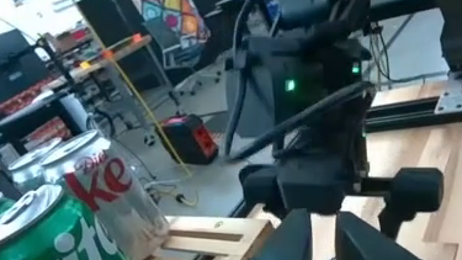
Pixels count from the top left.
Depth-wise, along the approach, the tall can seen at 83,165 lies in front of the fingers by 8 in.
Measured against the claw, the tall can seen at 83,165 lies left.
